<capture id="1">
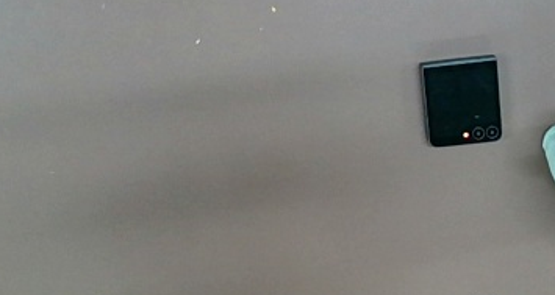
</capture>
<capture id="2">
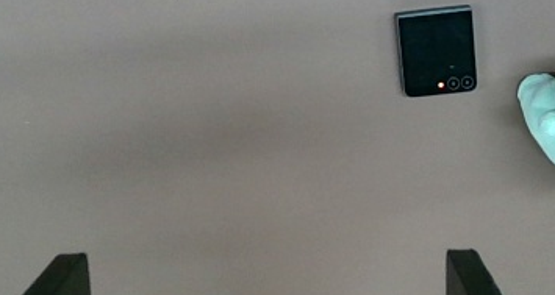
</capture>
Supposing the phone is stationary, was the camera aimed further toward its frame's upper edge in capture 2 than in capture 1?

No.

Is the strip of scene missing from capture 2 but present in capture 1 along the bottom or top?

Top.

